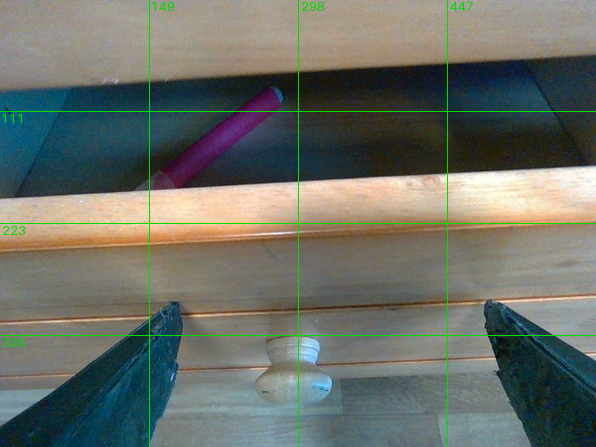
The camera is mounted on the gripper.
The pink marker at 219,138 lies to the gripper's left.
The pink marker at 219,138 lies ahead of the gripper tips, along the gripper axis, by 0.139 meters.
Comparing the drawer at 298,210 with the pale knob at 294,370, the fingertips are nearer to the pale knob.
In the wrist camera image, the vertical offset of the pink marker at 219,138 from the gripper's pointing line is 0.006 meters up.
